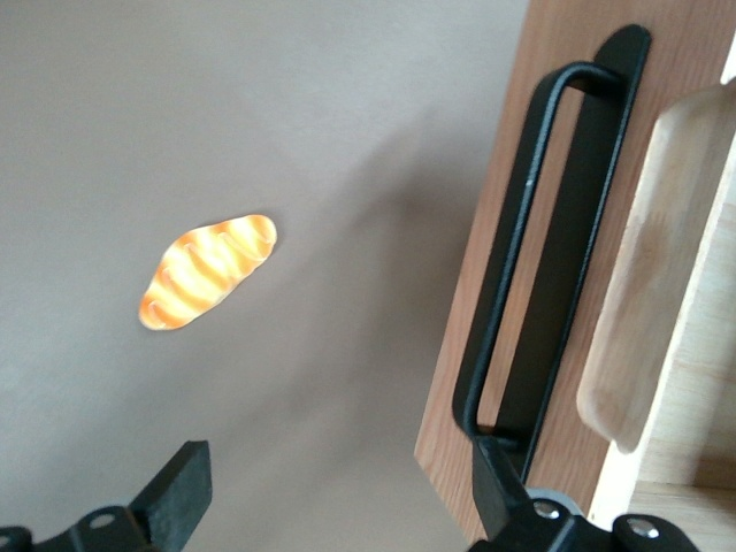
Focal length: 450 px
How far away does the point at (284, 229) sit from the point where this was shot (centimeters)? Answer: 41.1 centimeters
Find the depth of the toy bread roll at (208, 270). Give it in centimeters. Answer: 36.7 centimeters
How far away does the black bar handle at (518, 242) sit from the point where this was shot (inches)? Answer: 7.1 inches
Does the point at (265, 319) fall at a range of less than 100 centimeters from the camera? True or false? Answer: true
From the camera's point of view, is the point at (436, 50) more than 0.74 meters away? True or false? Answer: false
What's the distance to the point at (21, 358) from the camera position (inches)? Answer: 14.8 inches
